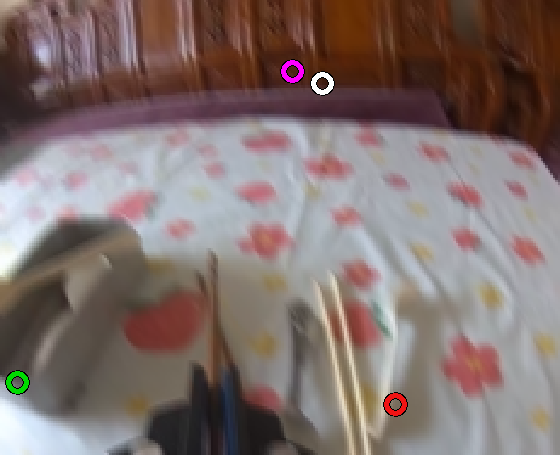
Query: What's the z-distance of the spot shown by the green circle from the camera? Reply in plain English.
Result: Approximately 21.0 centimeters.
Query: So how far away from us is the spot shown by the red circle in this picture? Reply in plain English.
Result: 24.3 centimeters, roughly.
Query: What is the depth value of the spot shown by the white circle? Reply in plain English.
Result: About 123.7 centimeters.
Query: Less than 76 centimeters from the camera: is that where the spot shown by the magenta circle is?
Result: No
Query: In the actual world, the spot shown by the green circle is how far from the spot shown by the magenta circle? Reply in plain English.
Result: roughly 125.0 centimeters
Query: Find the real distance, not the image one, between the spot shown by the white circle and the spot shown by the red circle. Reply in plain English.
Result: Roughly 117.2 centimeters in a straight line.
